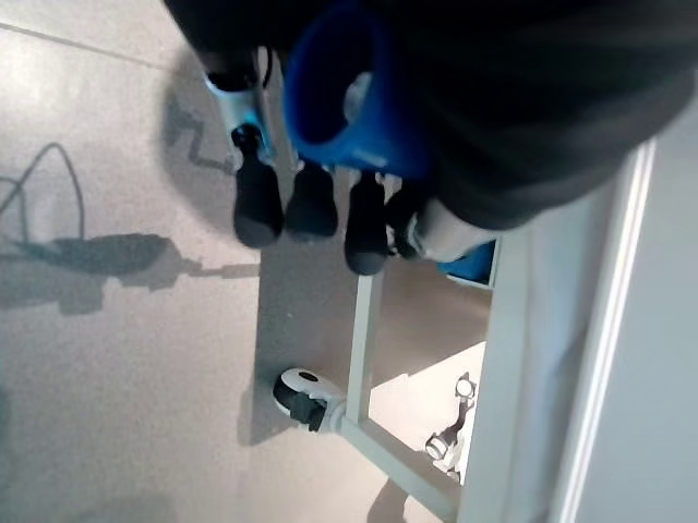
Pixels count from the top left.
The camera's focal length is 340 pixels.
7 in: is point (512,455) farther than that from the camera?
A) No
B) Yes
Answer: B)
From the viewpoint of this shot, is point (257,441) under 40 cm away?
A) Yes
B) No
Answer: B)
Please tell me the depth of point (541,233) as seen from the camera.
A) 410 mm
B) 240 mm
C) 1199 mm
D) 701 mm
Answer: B)
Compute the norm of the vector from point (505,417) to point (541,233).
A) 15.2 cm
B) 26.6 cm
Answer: A)
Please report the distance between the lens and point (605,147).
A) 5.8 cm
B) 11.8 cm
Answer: A)
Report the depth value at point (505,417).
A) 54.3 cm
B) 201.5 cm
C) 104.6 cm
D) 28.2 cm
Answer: D)
